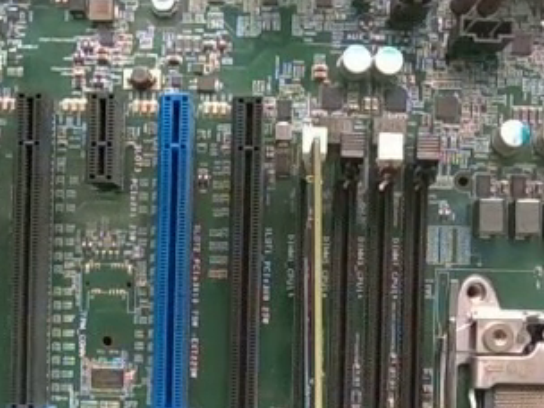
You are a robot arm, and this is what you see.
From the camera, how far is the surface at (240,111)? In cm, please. about 20.5cm
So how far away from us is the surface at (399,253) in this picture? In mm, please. about 204mm
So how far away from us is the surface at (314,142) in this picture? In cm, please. about 19.0cm
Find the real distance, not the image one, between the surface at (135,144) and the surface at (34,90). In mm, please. about 33mm
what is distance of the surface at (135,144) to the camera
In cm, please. about 21.0cm
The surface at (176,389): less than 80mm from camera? nope
